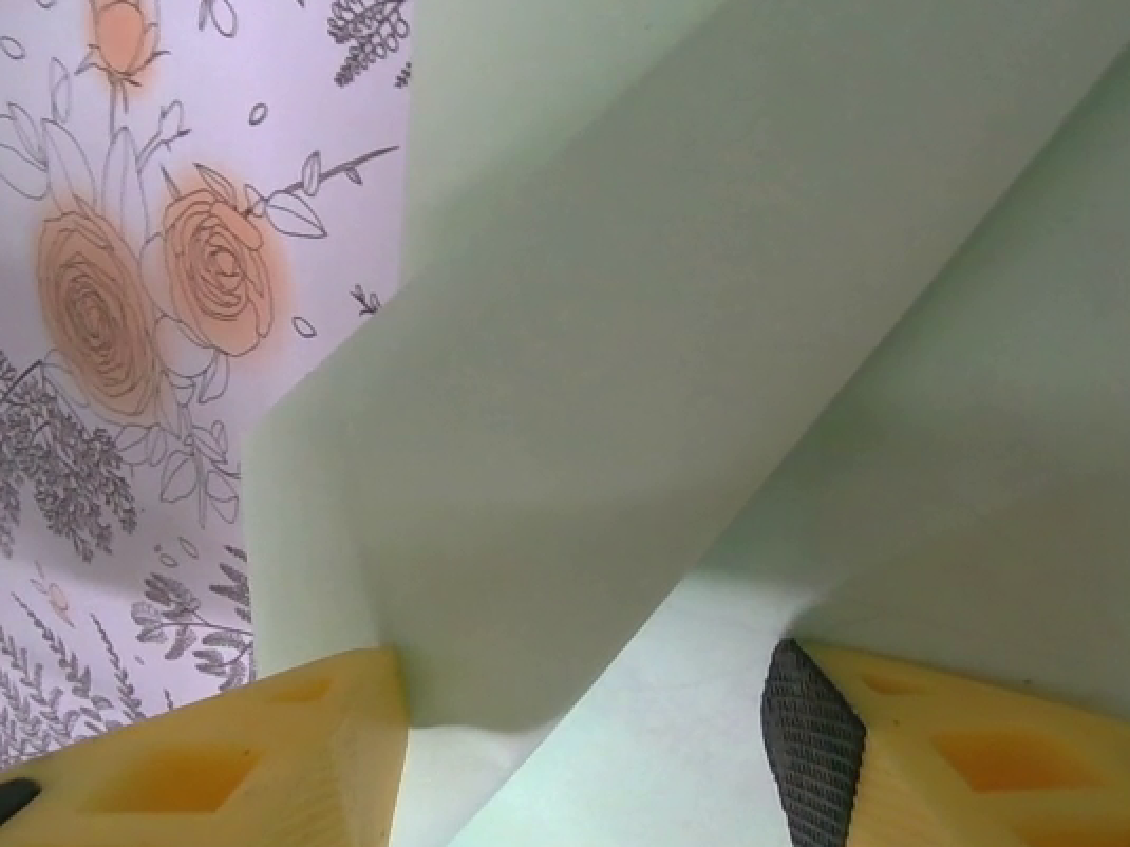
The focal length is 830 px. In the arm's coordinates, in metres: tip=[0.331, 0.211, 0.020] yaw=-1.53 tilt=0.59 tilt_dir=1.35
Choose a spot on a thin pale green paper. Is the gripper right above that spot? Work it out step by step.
Thin pale green paper: pixel (505, 467)
Going straight down, the gripper lands at: (642, 636)
Gap right in the picture ≈ -0.019 m
Gap up in the picture ≈ 0.018 m
Picture right, in the arm's axes = (cos(yaw), sin(yaw)) = (cos(-1.53), sin(-1.53)) = (0.041, -0.999)
Picture up, in the arm's axes = (-sin(yaw), cos(yaw)) = (0.999, 0.041)
Move = gap right × picture right + gap up × picture up = -0.019 × (0.041, -0.999) + 0.018 × (0.999, 0.041) = (0.017, 0.020) m
New position = tip + move = (0.331, 0.211) + (0.017, 0.020) = (0.348, 0.231) m
Distance to move = √(0.017² + 0.020²) = 0.026 m
Lined up (within 0.02 m)? 0.026 ≥ 0.02, so no
